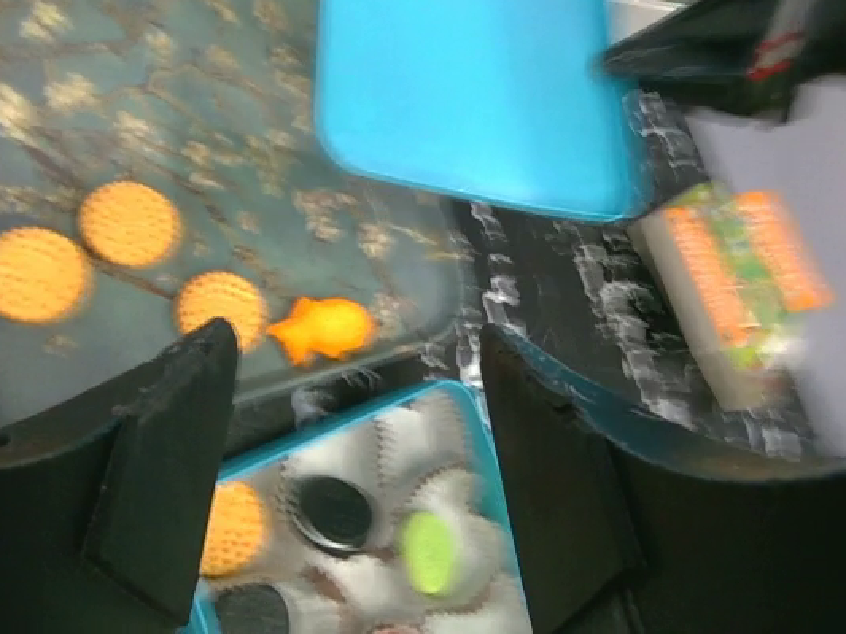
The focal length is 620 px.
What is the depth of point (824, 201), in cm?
65.6
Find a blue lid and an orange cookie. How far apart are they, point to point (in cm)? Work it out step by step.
Blue lid: at (465, 26), depth ≈ 31.5 cm
Orange cookie: at (29, 275), depth ≈ 29.8 cm
Offset across the image ≈ 24.8 cm
Depth offset = 31.5 - 29.8 = 1.7 cm
Total distance = sqrt(offset across the image^2 + depth offset^2) = sqrt(24.8^2 + 1.7^2) = 24.9 cm
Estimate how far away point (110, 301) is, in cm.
32.6
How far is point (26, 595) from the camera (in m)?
0.061
